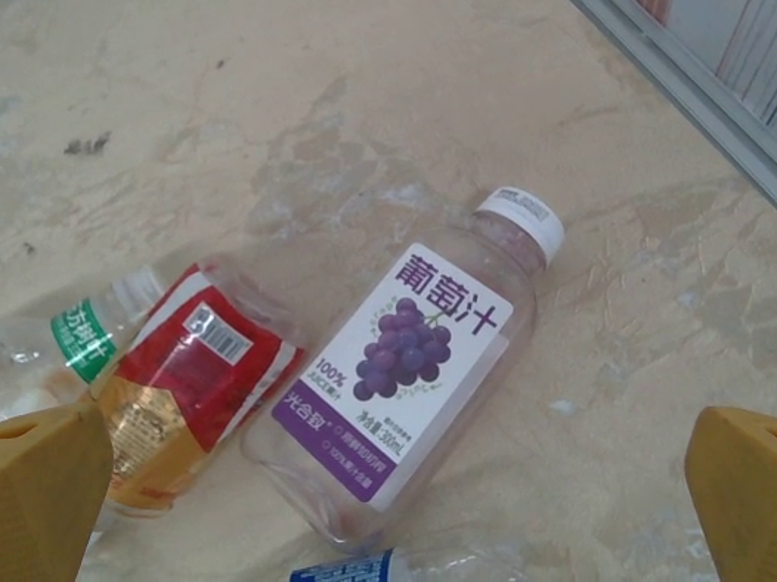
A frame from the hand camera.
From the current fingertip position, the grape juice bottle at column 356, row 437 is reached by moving 16 mm left, 96 mm down and 88 mm forward.
